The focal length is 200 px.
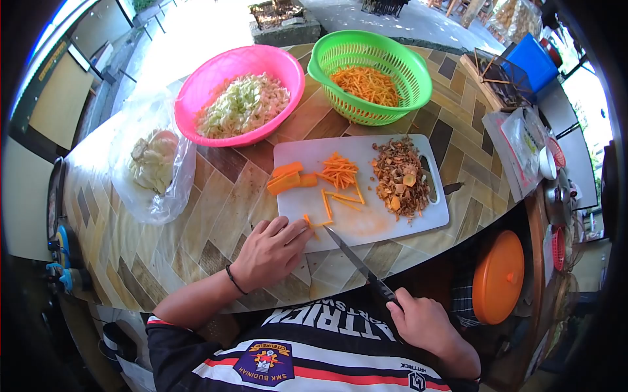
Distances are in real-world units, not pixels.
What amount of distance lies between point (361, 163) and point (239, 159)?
0.748 feet

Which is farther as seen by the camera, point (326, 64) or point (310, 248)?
point (326, 64)

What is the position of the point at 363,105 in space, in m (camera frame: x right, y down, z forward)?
(0.079, -0.129, 0.280)

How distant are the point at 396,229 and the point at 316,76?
291mm

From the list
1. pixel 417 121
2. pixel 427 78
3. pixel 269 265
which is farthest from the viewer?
pixel 417 121

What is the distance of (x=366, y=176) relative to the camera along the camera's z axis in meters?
0.357

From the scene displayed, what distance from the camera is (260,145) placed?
37.3 cm

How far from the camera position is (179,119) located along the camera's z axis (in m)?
0.287

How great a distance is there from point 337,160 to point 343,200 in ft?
0.230

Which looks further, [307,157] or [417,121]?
[417,121]

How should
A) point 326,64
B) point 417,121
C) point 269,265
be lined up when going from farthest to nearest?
point 417,121
point 326,64
point 269,265

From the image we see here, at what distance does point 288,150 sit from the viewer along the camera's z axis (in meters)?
0.365

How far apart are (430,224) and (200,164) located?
0.474 meters

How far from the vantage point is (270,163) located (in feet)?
1.182

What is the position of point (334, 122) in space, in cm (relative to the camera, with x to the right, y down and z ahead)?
(4.5, -13.8, 38.8)

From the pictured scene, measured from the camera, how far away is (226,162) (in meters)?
0.360

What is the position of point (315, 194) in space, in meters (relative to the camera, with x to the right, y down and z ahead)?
(0.007, 0.006, 0.347)

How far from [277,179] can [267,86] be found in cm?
19.9

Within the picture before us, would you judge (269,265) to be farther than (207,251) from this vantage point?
No

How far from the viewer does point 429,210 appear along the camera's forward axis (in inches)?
13.56

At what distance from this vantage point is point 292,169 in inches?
13.61

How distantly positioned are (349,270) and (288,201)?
0.517 ft

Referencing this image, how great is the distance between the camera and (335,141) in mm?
370
